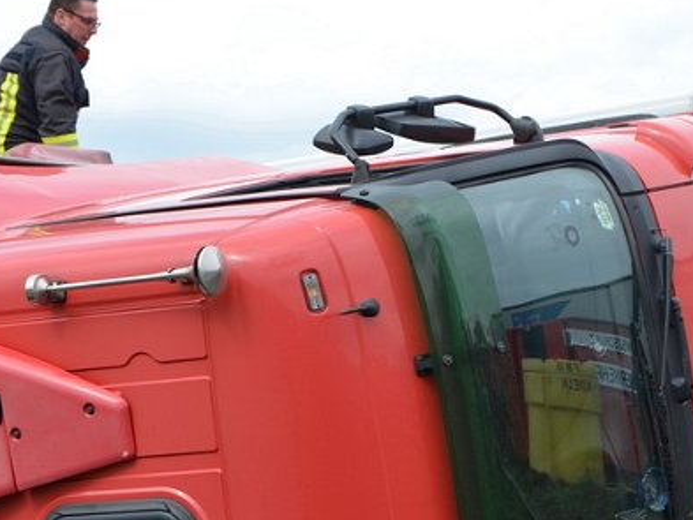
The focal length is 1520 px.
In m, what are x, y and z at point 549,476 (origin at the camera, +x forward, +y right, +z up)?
(2.57, 0.35, -0.37)

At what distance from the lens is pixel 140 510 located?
8.53 feet

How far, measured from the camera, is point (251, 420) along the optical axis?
99.1 inches

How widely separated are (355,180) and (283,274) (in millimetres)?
407

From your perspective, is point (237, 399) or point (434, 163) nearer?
point (237, 399)

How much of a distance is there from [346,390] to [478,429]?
23 cm

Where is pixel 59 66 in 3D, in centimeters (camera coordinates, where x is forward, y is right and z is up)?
(524, -97, 65)

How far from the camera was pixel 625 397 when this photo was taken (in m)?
2.68

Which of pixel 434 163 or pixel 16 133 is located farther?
pixel 16 133

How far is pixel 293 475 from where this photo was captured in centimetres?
248

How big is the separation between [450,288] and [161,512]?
2.03ft

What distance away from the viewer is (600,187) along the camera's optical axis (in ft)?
9.27

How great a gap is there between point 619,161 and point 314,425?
0.85 metres

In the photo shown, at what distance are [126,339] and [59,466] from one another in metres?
0.25

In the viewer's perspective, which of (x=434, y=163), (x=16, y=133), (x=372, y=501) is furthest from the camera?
(x=16, y=133)

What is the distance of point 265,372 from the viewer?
251cm

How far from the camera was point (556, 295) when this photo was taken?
266 centimetres

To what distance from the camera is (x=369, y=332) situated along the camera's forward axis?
250 cm

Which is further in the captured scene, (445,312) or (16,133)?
(16,133)

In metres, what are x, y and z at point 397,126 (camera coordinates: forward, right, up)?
(3.14, 0.11, 0.27)

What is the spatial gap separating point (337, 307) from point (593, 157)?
0.65 meters

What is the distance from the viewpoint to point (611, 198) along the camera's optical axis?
9.23 ft

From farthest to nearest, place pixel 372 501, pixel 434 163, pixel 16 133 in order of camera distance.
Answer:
pixel 16 133
pixel 434 163
pixel 372 501
